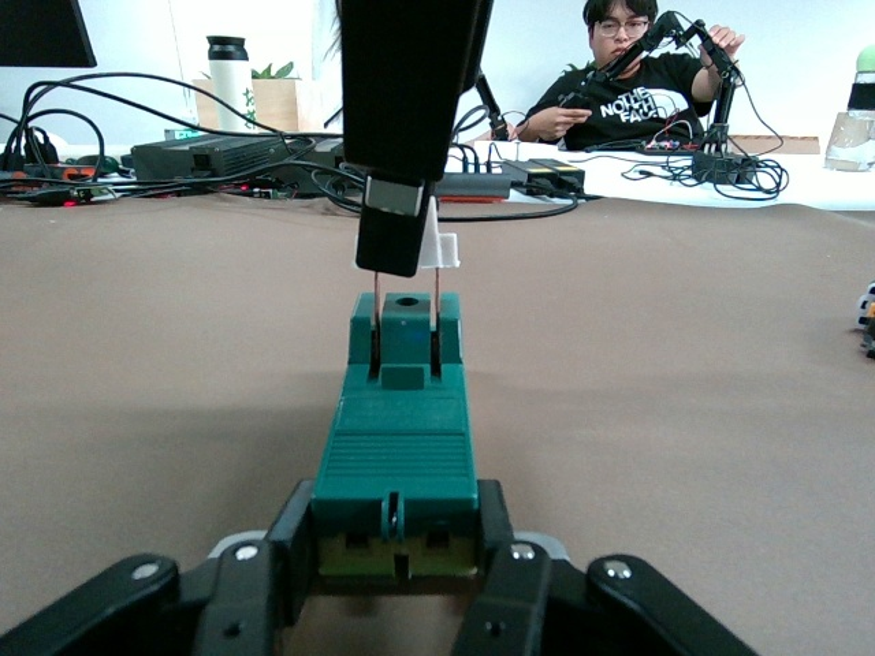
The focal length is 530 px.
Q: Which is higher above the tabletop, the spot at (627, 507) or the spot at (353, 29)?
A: the spot at (353, 29)
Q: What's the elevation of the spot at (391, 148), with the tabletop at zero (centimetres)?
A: 10.8 cm
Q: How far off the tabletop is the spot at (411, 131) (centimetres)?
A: 11.3 cm
